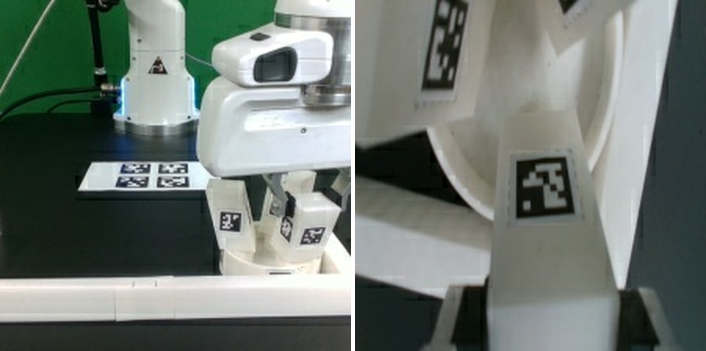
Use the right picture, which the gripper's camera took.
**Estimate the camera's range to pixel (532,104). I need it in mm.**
The depth is 146 mm.

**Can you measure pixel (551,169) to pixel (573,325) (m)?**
About 0.035 m apart.

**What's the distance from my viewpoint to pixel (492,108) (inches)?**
That's 5.7 in.

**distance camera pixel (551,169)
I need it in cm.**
I'd say 9.2 cm.

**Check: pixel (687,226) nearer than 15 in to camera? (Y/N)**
Y.

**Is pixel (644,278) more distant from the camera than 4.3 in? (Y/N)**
Y.

